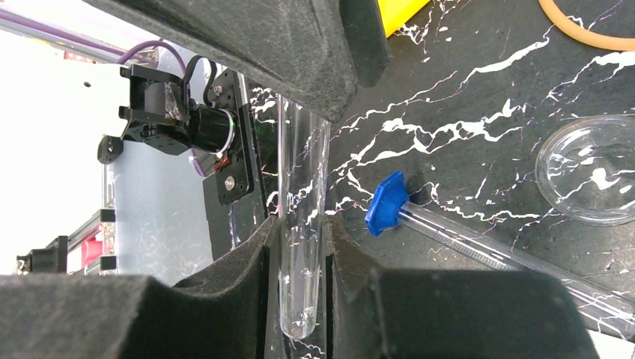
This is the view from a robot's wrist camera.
the amber tubing near 618,44 camera depth - 20 centimetres
the amber tubing near 618,44 lateral displacement - 20 centimetres to the right
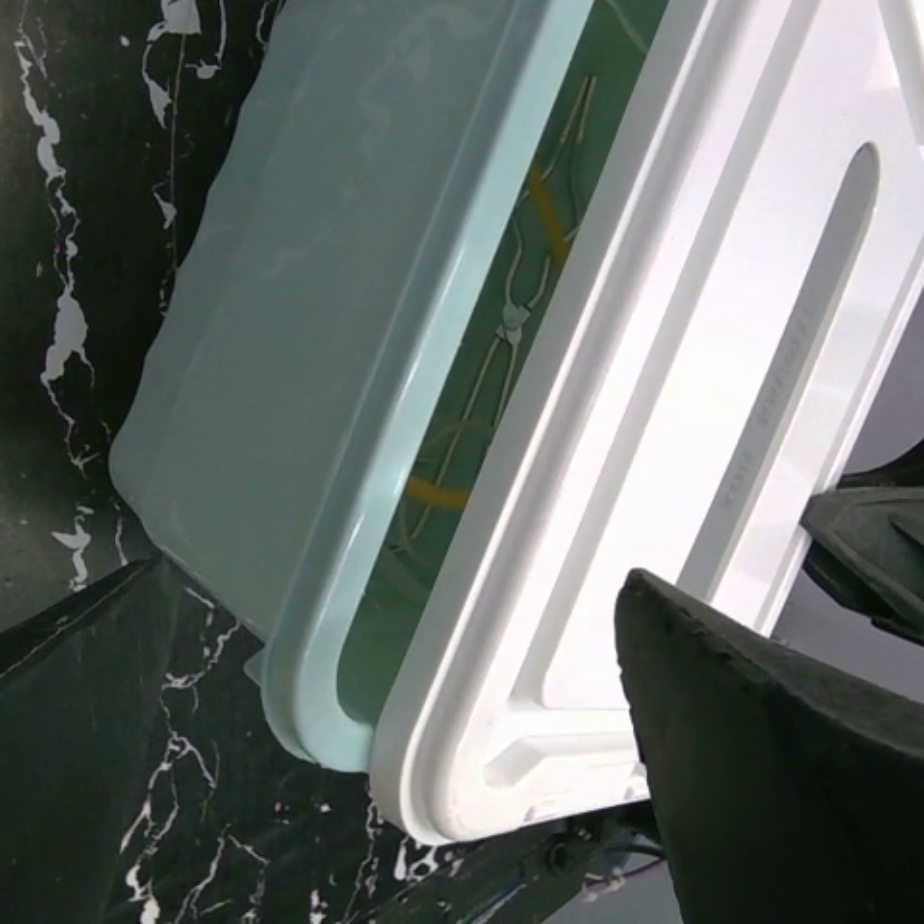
the white lid near 765,226 camera depth - 22 centimetres
the white lid near 765,226 lateral displacement - 10 centimetres to the right
